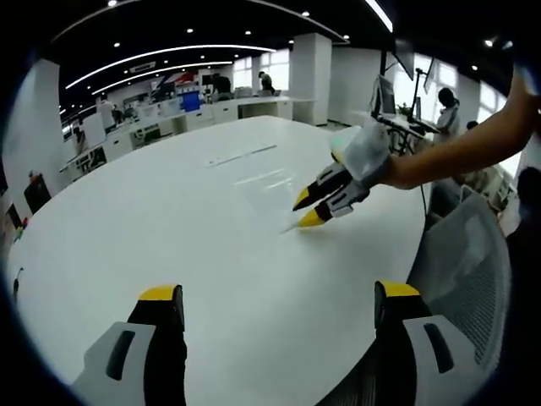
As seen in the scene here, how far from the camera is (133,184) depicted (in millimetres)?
458

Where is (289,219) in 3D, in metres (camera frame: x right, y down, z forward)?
(0.026, 0.029, 0.344)

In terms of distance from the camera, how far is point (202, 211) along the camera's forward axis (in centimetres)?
36.0

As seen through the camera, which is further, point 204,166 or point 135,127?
point 135,127

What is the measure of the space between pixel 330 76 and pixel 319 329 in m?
5.18

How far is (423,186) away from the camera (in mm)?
473

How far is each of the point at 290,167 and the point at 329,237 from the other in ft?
0.92

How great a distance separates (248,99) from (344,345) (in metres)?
3.74

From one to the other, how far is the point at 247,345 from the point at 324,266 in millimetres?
162

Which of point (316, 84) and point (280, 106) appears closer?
point (280, 106)

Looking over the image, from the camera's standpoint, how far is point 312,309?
0.670 feet

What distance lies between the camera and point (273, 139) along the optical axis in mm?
753

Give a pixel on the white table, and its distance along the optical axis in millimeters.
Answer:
[169,221], 331 millimeters

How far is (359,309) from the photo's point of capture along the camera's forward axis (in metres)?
0.20

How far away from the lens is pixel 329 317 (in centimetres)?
19.2

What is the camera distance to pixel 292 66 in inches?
148.77

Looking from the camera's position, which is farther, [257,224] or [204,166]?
[204,166]

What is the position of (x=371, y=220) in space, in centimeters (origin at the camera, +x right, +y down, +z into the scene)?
(20.3, 3.4, 34.3)
